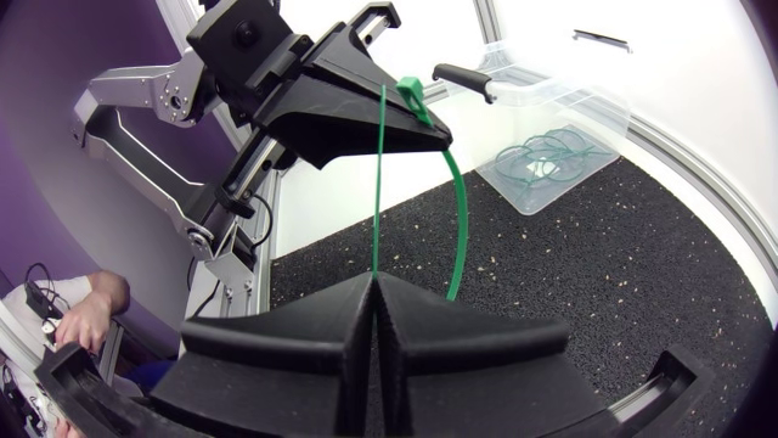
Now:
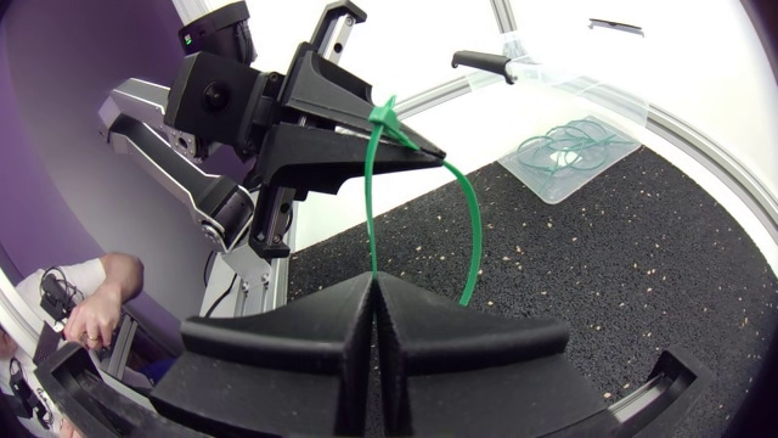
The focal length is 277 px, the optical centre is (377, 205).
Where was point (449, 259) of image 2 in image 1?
[425, 269]
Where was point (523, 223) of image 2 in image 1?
[498, 234]
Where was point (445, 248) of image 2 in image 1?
[422, 258]
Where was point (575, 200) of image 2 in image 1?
[550, 211]
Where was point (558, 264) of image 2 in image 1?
[531, 275]
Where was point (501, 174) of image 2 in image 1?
[478, 184]
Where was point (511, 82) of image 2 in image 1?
[490, 101]
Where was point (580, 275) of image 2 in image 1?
[552, 286]
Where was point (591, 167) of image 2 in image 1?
[568, 178]
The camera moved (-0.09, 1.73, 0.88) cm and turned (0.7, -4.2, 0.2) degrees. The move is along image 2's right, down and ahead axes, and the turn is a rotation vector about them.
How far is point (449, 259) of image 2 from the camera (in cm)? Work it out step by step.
Match in image 1: (425, 269)
Lens distortion: small
Corrected for the turn = (425, 269) rotated by (-0.7, 4.2, -0.2) degrees = (447, 273)
Disparity in y = 273 - 259 = 14 px
Pixels from centre = 273 - 205 = 68 px
Depth = (focal length * move down - pixels from centre * move ahead) / disparity = (277 * 1.73 - 68 * 0.88) / 14 = (479.21 - 59.84) / 14 = 419.37 / 14 = 30.0 cm
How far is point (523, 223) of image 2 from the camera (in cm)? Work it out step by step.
Match in image 1: (498, 234)
Lens distortion: too large to triangulate
Depth ~ 29.1 cm
